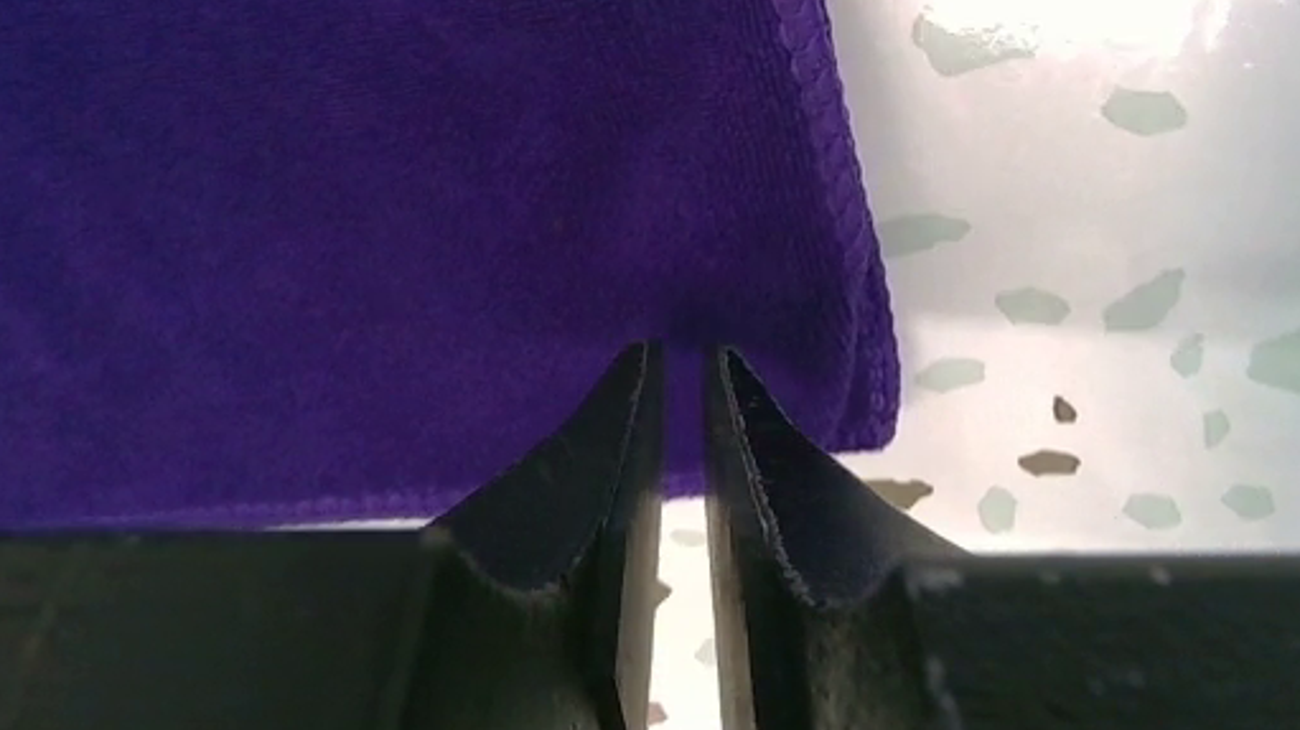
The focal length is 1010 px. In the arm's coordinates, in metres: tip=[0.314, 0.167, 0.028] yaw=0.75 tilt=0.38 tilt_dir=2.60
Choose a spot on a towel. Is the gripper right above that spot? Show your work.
Towel: pixel (344, 52)
Going straight down, the gripper lands at: (691, 313)
Gap right in the picture ≈ -0.052 m
Gap up in the picture ≈ 0.041 m
Picture right, in the arm's axes = (cos(yaw), sin(yaw)) = (cos(0.75), sin(0.75)) = (0.732, 0.682)
Picture up, in the arm's axes = (-sin(yaw), cos(yaw)) = (-0.682, 0.732)
Move = gap right × picture right + gap up × picture up = -0.052 × (0.732, 0.682) + 0.041 × (-0.682, 0.732) = (-0.066, -0.005) m
Goal = tip + move = (0.314, 0.167) + (-0.066, -0.005) = (0.248, 0.162) m
Distance to move = √((-0.066)² + (-0.005)²) = 0.066 m
Lined up (within 0.02 m)? 0.066 ≥ 0.02, so no
